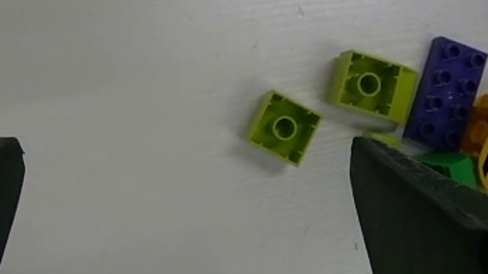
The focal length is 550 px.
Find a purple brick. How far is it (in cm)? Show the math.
Pixel: (456, 65)
Edges: (429, 145), (462, 44)
Apparent size = √((462 − 429)² + (145 − 44)²) = 106 px
Actual size ≈ 6.2 cm
Depth = focal length × actual size / apparent size = 550 × 6.2 / 106 = 32.2 cm
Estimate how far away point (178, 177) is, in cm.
31.6
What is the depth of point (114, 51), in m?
0.316
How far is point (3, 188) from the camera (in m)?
0.139
